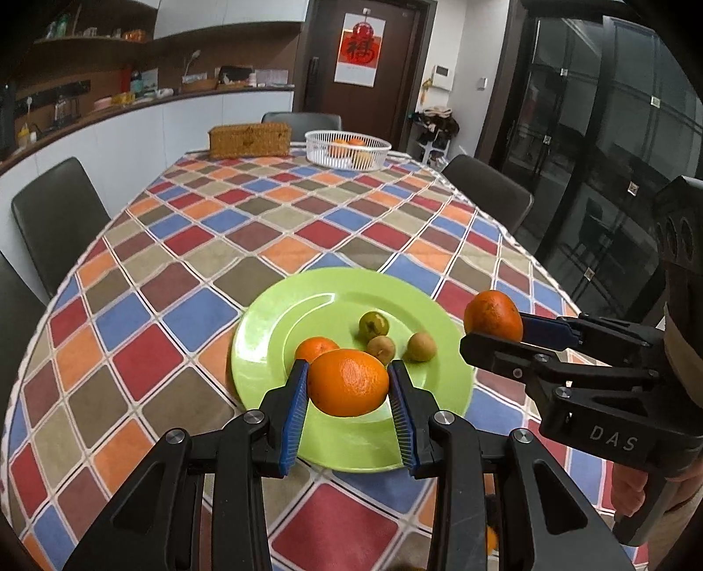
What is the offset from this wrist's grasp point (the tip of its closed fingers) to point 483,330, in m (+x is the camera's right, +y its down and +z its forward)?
(0.072, -0.018, 0.000)

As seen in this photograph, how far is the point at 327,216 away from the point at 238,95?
154.5cm

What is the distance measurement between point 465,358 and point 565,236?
1.466m

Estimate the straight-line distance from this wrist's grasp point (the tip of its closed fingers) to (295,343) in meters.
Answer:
0.123

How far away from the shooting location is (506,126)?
131.7 cm

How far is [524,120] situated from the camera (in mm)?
1184

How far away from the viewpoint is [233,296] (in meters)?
0.283

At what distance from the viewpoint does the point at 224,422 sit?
0.597 feet

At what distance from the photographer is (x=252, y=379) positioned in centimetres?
19.8

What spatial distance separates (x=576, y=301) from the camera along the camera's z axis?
1029mm

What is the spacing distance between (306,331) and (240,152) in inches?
27.34

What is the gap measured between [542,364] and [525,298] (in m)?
0.352

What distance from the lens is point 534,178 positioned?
4.102 feet

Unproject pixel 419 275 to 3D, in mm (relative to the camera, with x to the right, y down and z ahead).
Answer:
(97, -32, 362)

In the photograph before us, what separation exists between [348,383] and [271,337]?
6.04 inches

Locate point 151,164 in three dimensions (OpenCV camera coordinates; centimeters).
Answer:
(-119.8, -81.2, 116.7)

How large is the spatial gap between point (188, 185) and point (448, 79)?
2.217 meters

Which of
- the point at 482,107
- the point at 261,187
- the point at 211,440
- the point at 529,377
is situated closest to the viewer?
the point at 211,440

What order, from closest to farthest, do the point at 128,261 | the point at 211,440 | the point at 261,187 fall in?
the point at 211,440
the point at 128,261
the point at 261,187

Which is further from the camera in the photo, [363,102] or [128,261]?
[363,102]

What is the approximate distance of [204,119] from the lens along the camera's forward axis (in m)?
1.285

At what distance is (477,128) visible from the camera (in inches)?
58.43

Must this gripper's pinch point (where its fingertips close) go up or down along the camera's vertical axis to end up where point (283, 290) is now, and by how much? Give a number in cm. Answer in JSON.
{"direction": "up", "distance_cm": 4.3}

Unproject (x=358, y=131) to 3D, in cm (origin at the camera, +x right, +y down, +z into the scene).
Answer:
(8.8, -143.8, 200.4)

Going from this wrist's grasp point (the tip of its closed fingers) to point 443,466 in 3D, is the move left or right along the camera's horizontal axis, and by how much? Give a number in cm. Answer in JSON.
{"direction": "right", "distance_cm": 2.6}

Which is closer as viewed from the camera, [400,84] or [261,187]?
[261,187]

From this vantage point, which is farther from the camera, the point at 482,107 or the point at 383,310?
the point at 482,107
